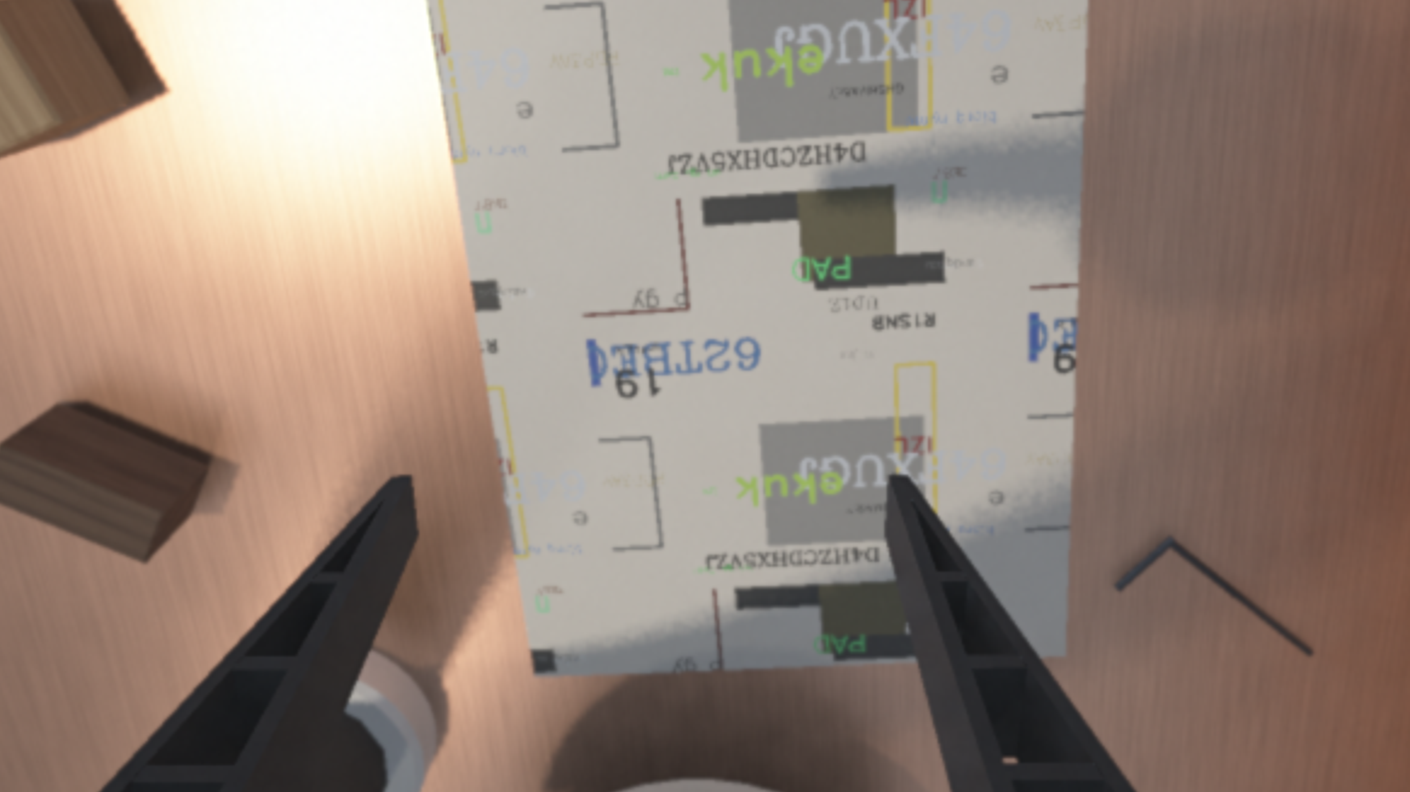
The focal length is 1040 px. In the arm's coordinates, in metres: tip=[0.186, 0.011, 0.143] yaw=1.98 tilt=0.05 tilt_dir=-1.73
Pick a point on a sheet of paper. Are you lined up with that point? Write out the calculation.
Sheet of paper: at (771, 238)
Spot straight below the gripper: (700, 220)
Offset right in the picture ≈ 0.025 m
Offset up in the picture ≈ -0.006 m
Picture right, in the arm's axes = (cos(yaw), sin(yaw)) = (cos(1.98), sin(1.98)) = (-0.398, 0.917)
Picture up, in the arm's axes = (-sin(yaw), cos(yaw)) = (-0.917, -0.398)
Move = offset right × picture right + offset up × picture up = 0.025 × (-0.398, 0.917) + (-0.006) × (-0.917, -0.398) = (-0.004, 0.025) m
Goal = tip + move = (0.186, 0.011) + (-0.004, 0.025) = (0.182, 0.036) m
Length of the move = √((-0.004)² + 0.025²) = 0.025 m
Lined up (within 0.02 m)? 0.025 ≥ 0.02, so no
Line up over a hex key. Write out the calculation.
Hex key: at (1217, 580)
Spot straight below the gripper: (700, 220)
Offset right in the picture ≈ 0.193 m
Offset up in the picture ≈ -0.138 m
Picture right, in the arm's axes = (cos(yaw), sin(yaw)) = (cos(1.98), sin(1.98)) = (-0.398, 0.917)
Picture up, in the arm's axes = (-sin(yaw), cos(yaw)) = (-0.917, -0.398)
Move = offset right × picture right + offset up × picture up = 0.193 × (-0.398, 0.917) + (-0.138) × (-0.917, -0.398) = (0.050, 0.232) m
Goal = tip + move = (0.186, 0.011) + (0.050, 0.232) = (0.236, 0.243) m
Length of the move = √(0.050² + 0.232²) = 0.237 m
Already lined up (within 0.02 m)? 0.237 ≥ 0.02, so no
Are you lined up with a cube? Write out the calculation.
Cube: at (15, 76)
Spot straight below the gripper: (700, 220)
Offset right in the picture ≈ -0.200 m
Offset up in the picture ≈ 0.053 m
Picture right, in the arm's axes = (cos(yaw), sin(yaw)) = (cos(1.98), sin(1.98)) = (-0.398, 0.917)
Picture up, in the arm's axes = (-sin(yaw), cos(yaw)) = (-0.917, -0.398)
Move = offset right × picture right + offset up × picture up = -0.200 × (-0.398, 0.917) + 0.053 × (-0.917, -0.398) = (0.031, -0.204) m
Goal = tip + move = (0.186, 0.011) + (0.031, -0.204) = (0.217, -0.193) m
Length of the move = √(0.031² + (-0.204)²) = 0.206 m
Lined up (within 0.02 m)? 0.206 ≥ 0.02, so no
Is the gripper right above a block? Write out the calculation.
Block: at (95, 483)
Spot straight below the gripper: (700, 220)
Offset right in the picture ≈ -0.208 m
Offset up in the picture ≈ -0.087 m
Picture right, in the arm's axes = (cos(yaw), sin(yaw)) = (cos(1.98), sin(1.98)) = (-0.398, 0.917)
Picture up, in the arm's axes = (-sin(yaw), cos(yaw)) = (-0.917, -0.398)
Move = offset right × picture right + offset up × picture up = -0.208 × (-0.398, 0.917) + (-0.087) × (-0.917, -0.398) = (0.163, -0.156) m
Goal = tip + move = (0.186, 0.011) + (0.163, -0.156) = (0.349, -0.145) m
Length of the move = √(0.163² + (-0.156)²) = 0.226 m
Lined up (within 0.02 m)? 0.226 ≥ 0.02, so no
